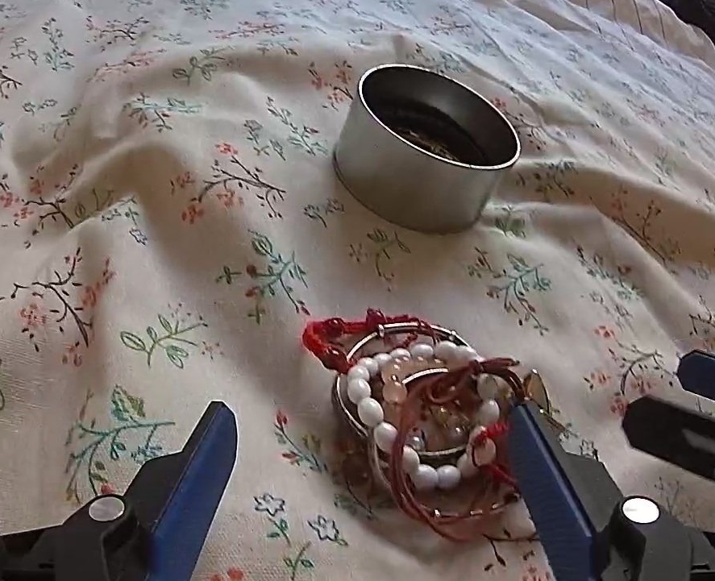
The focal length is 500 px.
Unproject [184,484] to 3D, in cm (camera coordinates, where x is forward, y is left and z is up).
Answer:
(8.6, 3.3, -3.7)

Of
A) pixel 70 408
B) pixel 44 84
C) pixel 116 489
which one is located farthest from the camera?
pixel 44 84

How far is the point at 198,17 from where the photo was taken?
35.8 centimetres

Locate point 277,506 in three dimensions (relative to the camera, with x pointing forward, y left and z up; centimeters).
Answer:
(13.9, 2.4, -6.5)

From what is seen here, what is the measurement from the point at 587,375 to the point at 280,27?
32.7 centimetres

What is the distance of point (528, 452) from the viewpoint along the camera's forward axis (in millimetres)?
103

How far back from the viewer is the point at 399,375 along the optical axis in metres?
0.17

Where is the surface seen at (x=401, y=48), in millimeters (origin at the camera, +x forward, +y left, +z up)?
(355, -34, 189)

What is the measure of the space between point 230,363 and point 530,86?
327mm

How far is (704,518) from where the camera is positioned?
0.554 ft

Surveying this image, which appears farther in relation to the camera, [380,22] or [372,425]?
[380,22]

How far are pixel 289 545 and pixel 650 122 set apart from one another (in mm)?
484

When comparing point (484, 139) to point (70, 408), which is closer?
point (70, 408)

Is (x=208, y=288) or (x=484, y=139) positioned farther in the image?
(x=484, y=139)

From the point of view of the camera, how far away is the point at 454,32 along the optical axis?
1.466 feet

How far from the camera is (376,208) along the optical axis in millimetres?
268

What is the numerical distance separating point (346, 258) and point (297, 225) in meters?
0.03

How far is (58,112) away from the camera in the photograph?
0.851 feet

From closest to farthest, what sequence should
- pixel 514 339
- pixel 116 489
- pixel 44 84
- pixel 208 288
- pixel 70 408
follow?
pixel 116 489 → pixel 70 408 → pixel 208 288 → pixel 514 339 → pixel 44 84

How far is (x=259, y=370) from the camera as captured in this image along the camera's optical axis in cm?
18.7

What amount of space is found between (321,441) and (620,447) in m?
0.13

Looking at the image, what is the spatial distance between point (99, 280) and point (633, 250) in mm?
304

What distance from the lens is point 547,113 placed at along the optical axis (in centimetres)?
34.3
